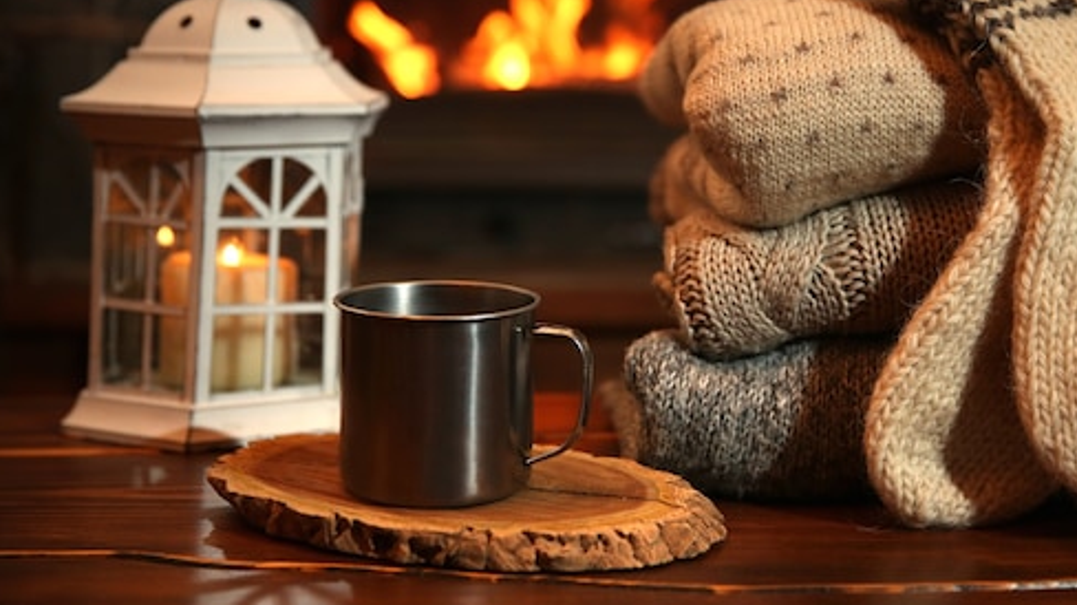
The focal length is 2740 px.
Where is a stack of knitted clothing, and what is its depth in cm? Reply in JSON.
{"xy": [961, 217], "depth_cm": 114.5}
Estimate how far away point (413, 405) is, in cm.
107.5
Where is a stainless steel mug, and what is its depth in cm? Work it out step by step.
Location: (442, 391)
Edges: (396, 504), (486, 283)
Apparent size = √((486 - 396)² + (504 - 283)²) = 239 px
Actual size ≈ 9.4 cm
Distance from the camera = focal length × actual size / apparent size = 2740 × 9.4 / 239 = 107.8 cm
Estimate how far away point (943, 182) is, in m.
1.163
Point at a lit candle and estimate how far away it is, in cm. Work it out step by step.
Location: (226, 325)
Edges: (219, 389), (237, 243)
Apparent size = √((237 - 219)² + (389 - 243)²) = 147 px
Actual size ≈ 6.7 cm
Distance from the camera = focal length × actual size / apparent size = 2740 × 6.7 / 147 = 124.9 cm
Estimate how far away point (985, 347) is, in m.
1.099
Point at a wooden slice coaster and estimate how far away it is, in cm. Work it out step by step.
Location: (477, 537)
Edges: (208, 480), (724, 533)
Apparent size = √((724 - 208)² + (533 - 480)²) = 519 px
Actual size ≈ 20.2 cm
Distance from the camera = focal length × actual size / apparent size = 2740 × 20.2 / 519 = 106.6 cm
